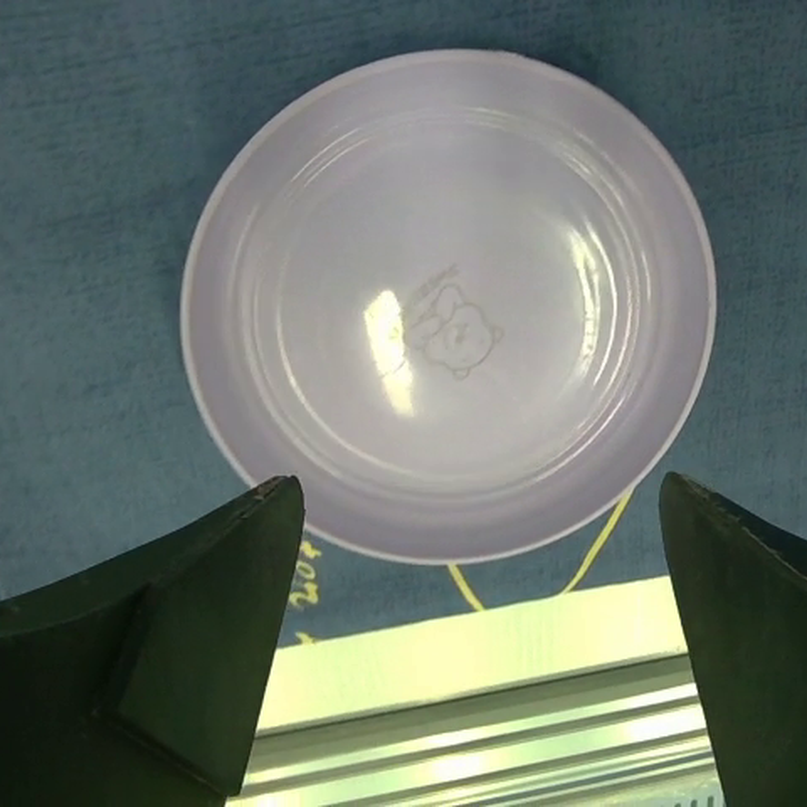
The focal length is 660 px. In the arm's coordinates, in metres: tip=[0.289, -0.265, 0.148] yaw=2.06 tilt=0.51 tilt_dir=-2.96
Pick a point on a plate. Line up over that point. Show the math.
Plate: pixel (449, 290)
Going straight down, the gripper lands at: (428, 333)
Gap right in the picture ≈ 0.009 m
Gap up in the picture ≈ 0.018 m
Picture right, in the arm's axes = (cos(yaw), sin(yaw)) = (cos(2.06), sin(2.06)) = (-0.470, 0.883)
Picture up, in the arm's axes = (-sin(yaw), cos(yaw)) = (-0.883, -0.470)
Move = gap right × picture right + gap up × picture up = 0.009 × (-0.470, 0.883) + 0.018 × (-0.883, -0.470) = (-0.020, -0.001) m
New position = tip + move = (0.289, -0.265) + (-0.020, -0.001) = (0.269, -0.266) m
Distance to move = √((-0.020)² + (-0.001)²) = 0.02002 m
Already lined up (within 0.02 m)? 0.02002 ≥ 0.02, so no
